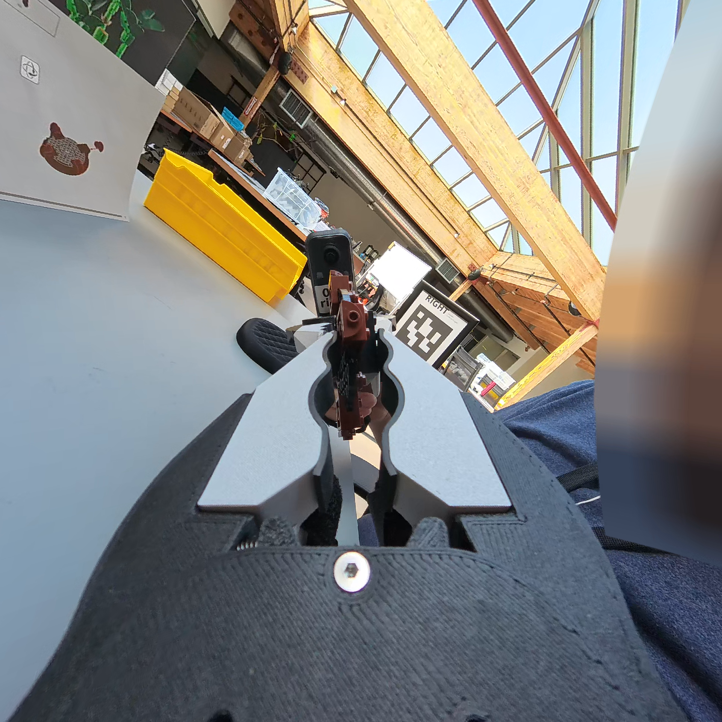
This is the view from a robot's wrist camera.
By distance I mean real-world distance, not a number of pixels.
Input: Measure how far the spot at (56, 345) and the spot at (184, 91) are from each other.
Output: About 4.371 m
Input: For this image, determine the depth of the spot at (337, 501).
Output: About 0.295 m
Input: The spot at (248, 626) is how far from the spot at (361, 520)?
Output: About 0.347 m
